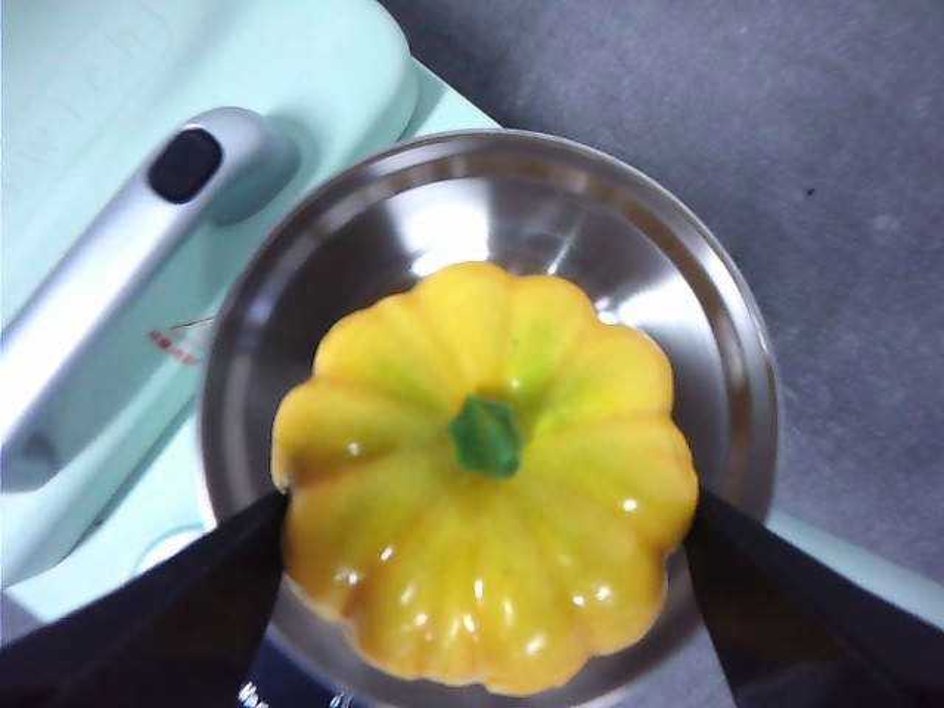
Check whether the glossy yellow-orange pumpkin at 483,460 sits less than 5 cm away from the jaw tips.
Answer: Yes.
